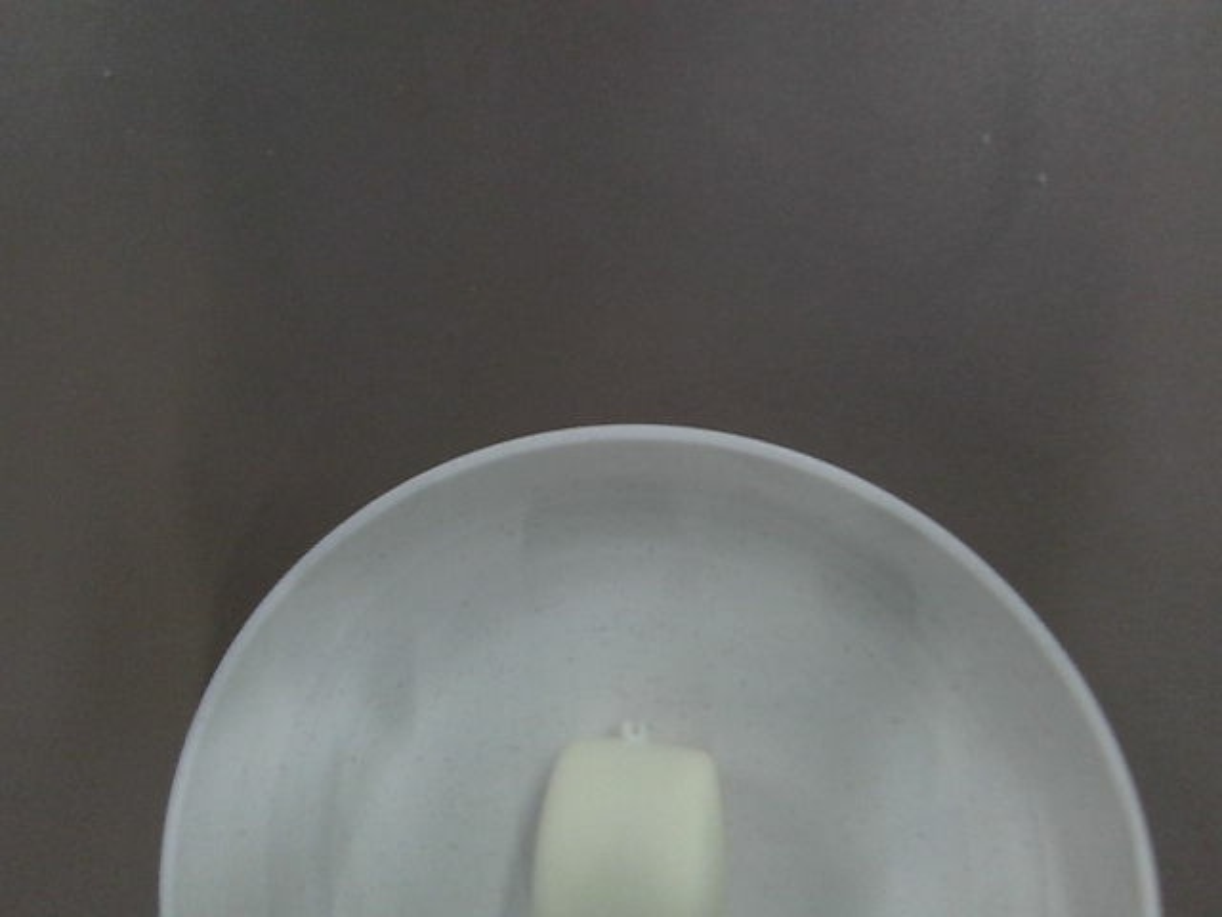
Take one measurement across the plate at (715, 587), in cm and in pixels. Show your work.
Physical size ≈ 16.9 cm
Edge pixels: (218, 671), (1074, 671)
Size in the image = 1074 - 218 = 856 px
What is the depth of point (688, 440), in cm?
17.6
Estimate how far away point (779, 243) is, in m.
0.199
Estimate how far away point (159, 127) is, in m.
0.221
